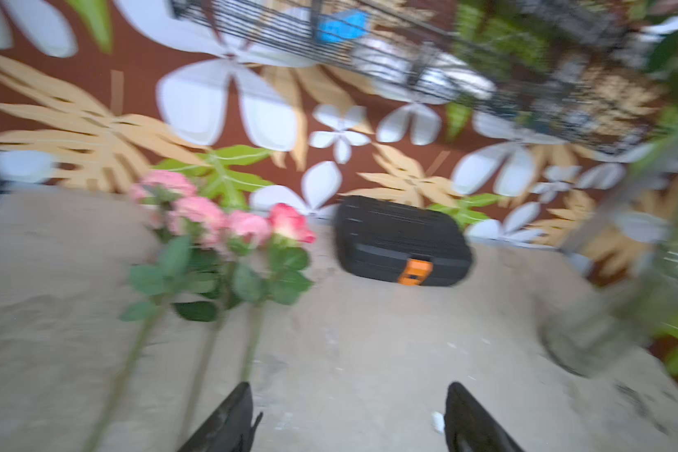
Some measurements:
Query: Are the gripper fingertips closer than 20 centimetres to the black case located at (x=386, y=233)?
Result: no
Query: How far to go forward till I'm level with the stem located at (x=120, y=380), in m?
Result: around 0.125 metres
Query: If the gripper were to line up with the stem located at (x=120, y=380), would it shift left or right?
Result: left
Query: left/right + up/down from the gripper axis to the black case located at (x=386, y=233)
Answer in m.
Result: right by 0.059 metres and down by 0.102 metres
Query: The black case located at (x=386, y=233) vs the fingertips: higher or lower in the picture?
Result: higher
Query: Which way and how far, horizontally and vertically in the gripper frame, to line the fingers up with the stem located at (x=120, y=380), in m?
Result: left by 0.229 metres and down by 0.150 metres
